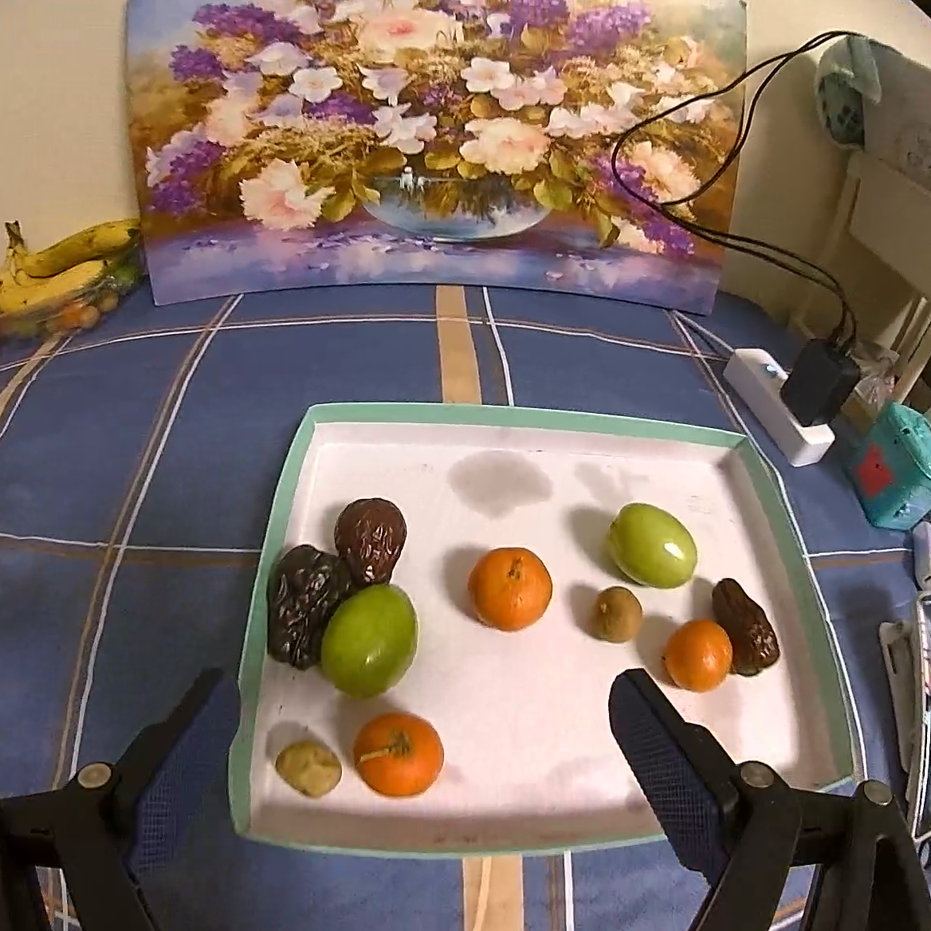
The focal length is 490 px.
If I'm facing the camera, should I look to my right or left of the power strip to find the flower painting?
right
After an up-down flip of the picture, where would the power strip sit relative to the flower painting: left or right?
right
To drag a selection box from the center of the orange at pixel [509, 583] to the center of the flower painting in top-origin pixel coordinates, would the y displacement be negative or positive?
negative
